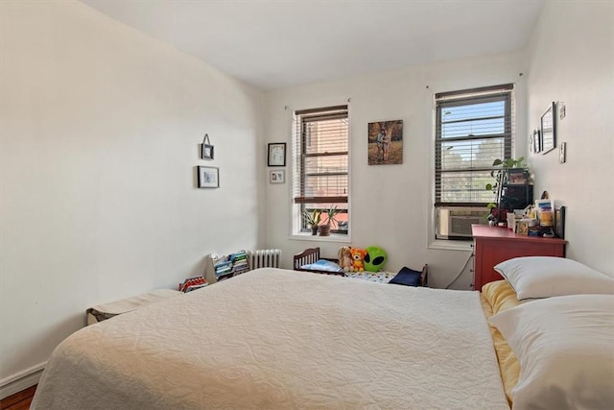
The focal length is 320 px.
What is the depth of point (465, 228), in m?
3.496
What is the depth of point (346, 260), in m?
3.740
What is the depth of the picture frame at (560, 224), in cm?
198.8
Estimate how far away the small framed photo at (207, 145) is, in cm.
347.1
